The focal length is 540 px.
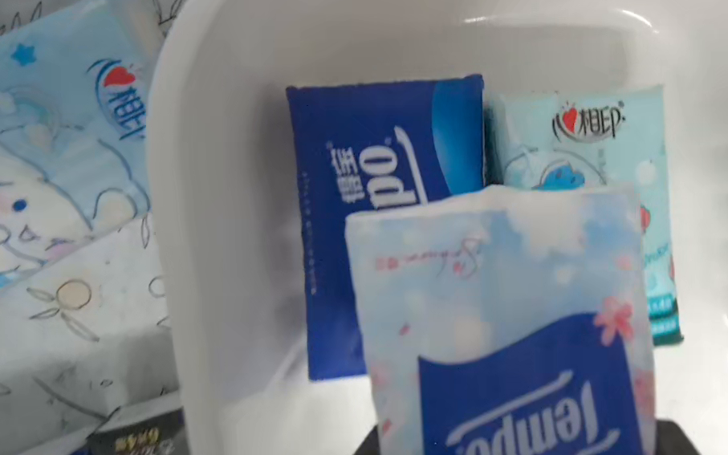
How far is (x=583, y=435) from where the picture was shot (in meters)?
0.077

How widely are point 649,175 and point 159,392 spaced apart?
155 millimetres

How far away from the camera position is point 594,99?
136 mm

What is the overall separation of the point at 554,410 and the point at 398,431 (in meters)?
0.022

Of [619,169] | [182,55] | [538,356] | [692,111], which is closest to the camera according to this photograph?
[538,356]

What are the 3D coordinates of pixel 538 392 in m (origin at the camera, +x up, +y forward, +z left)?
(-0.022, 0.079, -0.025)

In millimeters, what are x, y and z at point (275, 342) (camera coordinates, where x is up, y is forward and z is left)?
(-26, 153, 20)

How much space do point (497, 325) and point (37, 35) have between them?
12.8 centimetres

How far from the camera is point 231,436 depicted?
12.3 cm

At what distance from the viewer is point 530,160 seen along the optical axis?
0.453 ft

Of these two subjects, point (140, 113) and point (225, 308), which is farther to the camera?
point (140, 113)

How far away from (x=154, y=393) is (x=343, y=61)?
0.107 m

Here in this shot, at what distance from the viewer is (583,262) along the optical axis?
0.080 metres

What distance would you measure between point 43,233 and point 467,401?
0.119 meters

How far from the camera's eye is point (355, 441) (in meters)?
0.182

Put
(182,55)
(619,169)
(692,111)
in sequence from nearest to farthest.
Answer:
(182,55) → (619,169) → (692,111)

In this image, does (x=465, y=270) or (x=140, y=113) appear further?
(x=140, y=113)

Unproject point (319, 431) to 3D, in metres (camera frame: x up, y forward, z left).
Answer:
(-0.054, 0.176, 0.010)

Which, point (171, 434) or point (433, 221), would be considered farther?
point (171, 434)

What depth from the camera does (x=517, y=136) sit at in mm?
138

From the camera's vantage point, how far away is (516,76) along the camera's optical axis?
6.68 inches

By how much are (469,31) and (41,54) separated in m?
0.110

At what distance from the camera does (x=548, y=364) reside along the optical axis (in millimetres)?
79
